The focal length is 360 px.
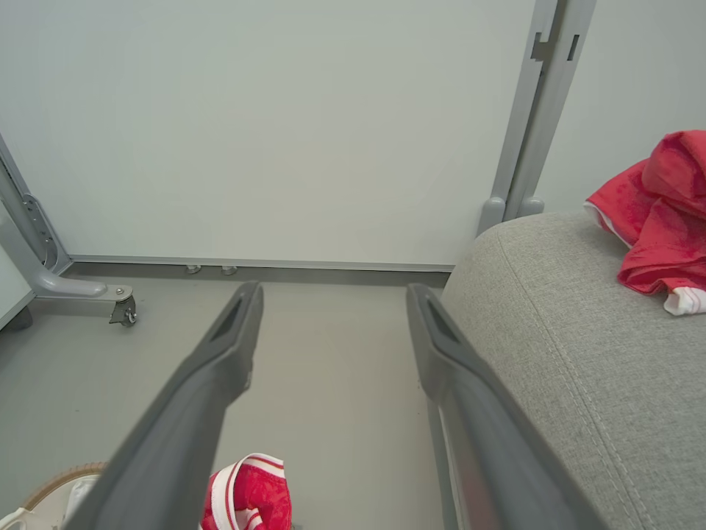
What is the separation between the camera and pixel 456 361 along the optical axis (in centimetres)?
7.8

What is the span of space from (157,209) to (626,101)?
2.904 ft

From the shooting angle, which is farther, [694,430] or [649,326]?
[649,326]

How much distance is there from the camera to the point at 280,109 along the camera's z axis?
64.4 cm

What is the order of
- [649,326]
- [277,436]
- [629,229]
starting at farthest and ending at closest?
[277,436] → [629,229] → [649,326]

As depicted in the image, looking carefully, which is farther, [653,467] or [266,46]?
[266,46]

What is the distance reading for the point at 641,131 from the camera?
0.639 metres

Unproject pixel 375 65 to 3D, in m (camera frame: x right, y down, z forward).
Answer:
(0.034, -0.317, 0.602)

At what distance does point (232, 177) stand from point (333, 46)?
0.297 metres

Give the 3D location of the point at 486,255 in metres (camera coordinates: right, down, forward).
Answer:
(0.148, -0.010, 0.420)

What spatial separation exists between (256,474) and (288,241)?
0.528 meters

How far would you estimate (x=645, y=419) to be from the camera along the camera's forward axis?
22.1 cm

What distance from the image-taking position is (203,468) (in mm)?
67

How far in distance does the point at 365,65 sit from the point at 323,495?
2.159 ft

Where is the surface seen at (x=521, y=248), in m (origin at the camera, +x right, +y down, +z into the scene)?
(0.174, -0.017, 0.392)

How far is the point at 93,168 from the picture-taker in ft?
2.361

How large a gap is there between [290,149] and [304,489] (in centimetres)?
57.1

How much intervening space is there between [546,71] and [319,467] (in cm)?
70.6

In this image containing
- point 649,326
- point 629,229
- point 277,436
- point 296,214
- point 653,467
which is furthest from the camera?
point 296,214

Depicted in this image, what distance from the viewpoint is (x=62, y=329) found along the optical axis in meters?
0.762

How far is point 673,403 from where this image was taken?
22.3 centimetres

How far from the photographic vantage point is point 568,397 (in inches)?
10.03

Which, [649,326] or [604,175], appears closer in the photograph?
[649,326]
